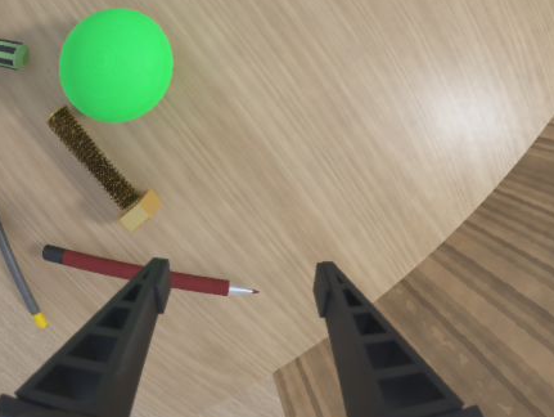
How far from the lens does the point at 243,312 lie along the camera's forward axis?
23.8 cm

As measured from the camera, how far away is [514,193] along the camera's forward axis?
558 mm

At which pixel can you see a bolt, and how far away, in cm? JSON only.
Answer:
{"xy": [104, 173], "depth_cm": 16.6}

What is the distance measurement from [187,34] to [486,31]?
0.227 meters

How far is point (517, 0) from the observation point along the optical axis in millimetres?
211

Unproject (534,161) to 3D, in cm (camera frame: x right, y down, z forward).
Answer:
(53.2, -7.7, 56.9)

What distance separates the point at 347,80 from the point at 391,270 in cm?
14.7

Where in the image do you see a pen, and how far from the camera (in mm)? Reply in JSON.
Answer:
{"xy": [133, 268], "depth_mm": 199}

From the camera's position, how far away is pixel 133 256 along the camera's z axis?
20.5cm

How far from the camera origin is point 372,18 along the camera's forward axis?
0.191m

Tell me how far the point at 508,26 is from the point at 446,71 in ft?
0.296

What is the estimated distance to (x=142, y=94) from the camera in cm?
13.4

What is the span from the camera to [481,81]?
225 millimetres

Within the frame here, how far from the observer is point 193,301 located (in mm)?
226

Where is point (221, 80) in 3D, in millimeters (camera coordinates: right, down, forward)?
(-31, -72, 183)

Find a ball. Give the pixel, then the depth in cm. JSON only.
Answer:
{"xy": [116, 64], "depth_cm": 11.9}
